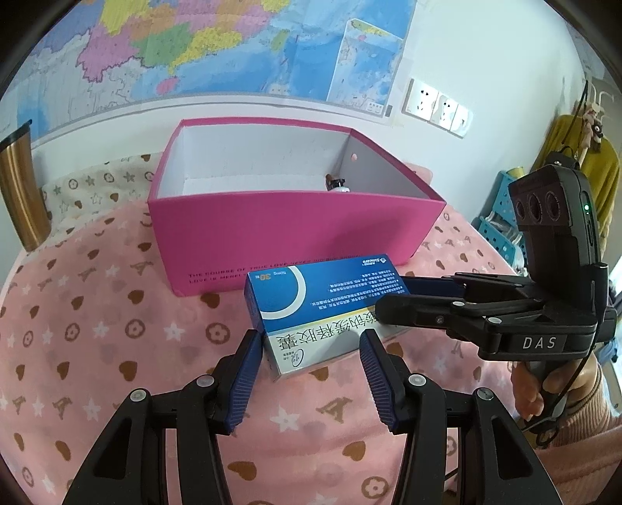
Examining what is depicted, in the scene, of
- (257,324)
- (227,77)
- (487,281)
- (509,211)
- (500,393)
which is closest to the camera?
(257,324)

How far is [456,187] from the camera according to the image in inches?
24.65

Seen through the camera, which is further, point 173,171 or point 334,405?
point 173,171

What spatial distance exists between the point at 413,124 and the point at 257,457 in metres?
0.613

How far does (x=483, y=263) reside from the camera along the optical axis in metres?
0.366

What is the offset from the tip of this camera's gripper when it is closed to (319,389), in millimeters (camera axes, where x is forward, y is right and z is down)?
(42, 6, 56)

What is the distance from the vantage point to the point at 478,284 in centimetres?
15.4

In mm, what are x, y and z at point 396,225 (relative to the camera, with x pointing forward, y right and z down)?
(234, 87, -49)

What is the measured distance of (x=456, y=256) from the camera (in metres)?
0.355

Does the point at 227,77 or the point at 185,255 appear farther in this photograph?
the point at 227,77

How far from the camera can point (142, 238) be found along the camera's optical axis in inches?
9.48

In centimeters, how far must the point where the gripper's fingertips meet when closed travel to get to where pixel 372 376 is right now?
4.5

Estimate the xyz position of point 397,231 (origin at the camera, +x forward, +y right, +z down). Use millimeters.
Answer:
(242, 91, -45)

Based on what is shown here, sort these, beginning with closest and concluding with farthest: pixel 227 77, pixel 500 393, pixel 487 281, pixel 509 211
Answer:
pixel 487 281, pixel 500 393, pixel 227 77, pixel 509 211

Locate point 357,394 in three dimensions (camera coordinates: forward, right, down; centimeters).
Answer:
(17.4, 3.7, 9.9)

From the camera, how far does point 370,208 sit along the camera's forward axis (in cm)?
20.2

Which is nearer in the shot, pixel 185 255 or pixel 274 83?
pixel 185 255

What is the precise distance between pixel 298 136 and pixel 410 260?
10.47 inches

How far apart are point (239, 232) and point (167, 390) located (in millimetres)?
135

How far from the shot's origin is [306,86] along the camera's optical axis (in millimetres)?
316

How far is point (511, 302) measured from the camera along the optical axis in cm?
9.9

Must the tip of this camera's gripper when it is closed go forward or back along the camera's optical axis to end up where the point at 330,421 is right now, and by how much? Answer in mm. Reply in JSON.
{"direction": "forward", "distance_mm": 24}

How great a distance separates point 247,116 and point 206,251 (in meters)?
0.289

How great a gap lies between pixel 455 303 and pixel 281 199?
13.2 centimetres

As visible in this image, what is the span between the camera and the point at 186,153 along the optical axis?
0.301m

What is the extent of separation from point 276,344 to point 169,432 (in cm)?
11.6

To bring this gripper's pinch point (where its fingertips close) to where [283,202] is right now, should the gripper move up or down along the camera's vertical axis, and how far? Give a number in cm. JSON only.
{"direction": "up", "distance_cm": 8.6}
